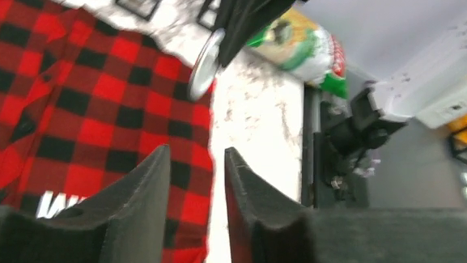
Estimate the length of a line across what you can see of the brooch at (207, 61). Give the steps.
Actual size ≈ 4.8 cm
Endpoints: (194, 100), (219, 29)
Size in pixels = sqrt((219 - 194)^2 + (100 - 29)^2) = 75 px
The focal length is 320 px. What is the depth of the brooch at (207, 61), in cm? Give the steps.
Distance = focal length * actual size / size in pixels = 320 * 4.8 / 75 = 20.5 cm
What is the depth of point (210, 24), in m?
0.64
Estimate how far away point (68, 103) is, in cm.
41.7
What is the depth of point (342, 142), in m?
0.59
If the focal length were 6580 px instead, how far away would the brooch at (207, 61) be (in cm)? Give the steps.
Distance = focal length * actual size / size in pixels = 6580 * 4.8 / 75 = 421.1 cm
